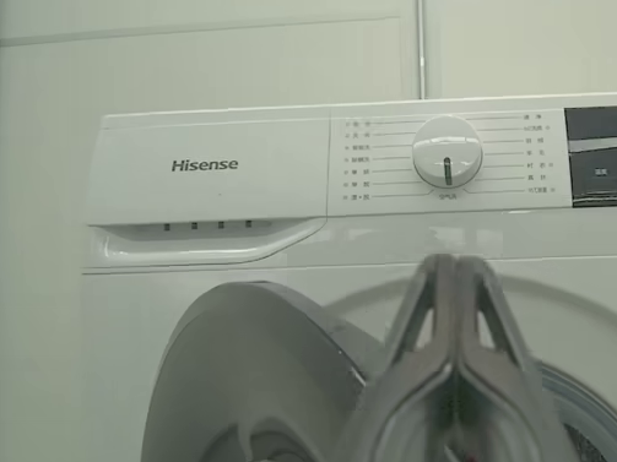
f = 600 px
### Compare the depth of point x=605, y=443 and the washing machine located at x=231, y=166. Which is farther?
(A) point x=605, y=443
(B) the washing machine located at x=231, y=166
(B)

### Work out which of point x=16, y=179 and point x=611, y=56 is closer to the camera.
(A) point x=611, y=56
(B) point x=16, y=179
(A)

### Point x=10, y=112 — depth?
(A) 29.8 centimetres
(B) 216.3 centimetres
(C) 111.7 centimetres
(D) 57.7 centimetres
(C)

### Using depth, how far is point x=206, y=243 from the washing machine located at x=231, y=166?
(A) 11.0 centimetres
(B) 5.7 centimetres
(B)

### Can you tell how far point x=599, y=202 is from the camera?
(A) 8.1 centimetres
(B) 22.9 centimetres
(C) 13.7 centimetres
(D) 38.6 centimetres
(D)

